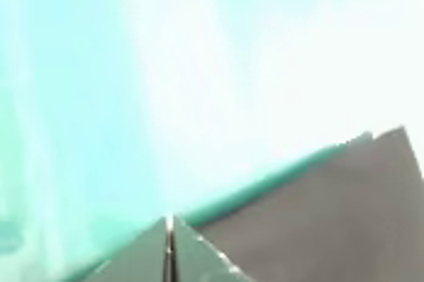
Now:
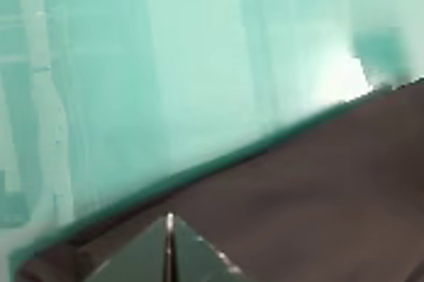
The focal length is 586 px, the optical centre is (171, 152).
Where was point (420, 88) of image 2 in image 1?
[401, 136]
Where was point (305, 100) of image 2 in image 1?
[277, 153]
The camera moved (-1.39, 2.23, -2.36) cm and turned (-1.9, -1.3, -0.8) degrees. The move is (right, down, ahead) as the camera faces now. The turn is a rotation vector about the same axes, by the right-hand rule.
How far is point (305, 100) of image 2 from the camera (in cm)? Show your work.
Match in image 1: (277, 153)
Lens distortion: small
With the camera's turn undone = (277, 153) rotated by (1.9, 1.3, 0.8) degrees = (291, 135)
Shift in y = 135 - 100 = 35 px
Pixels from centre = 135 - 152 = -17 px
Depth = (focal length × move down - pixels from centre × move ahead) / shift = (586 × 2.23 - (-17) × (-2.36)) / 35 = (1306.78 - 40.12) / 35 = 1266.66 / 35 = 36.2 cm
